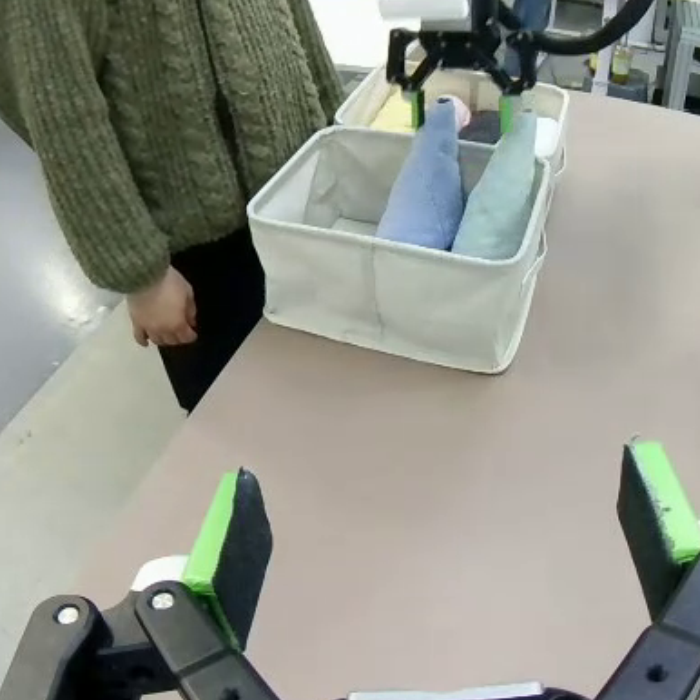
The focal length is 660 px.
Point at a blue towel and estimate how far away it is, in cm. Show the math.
Location: (425, 205)
Opposite edges: (402, 165), (460, 186)
Span in pixels = √((460 − 402)² + (186 − 165)²) = 62 px
Real span ≈ 6.6 cm
Depth = focal length × real span ÷ span in pixels = 660 × 6.6 ÷ 62 = 70.3 cm
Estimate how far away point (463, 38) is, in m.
0.58
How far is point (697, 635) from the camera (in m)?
0.08
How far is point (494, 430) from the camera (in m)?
0.60
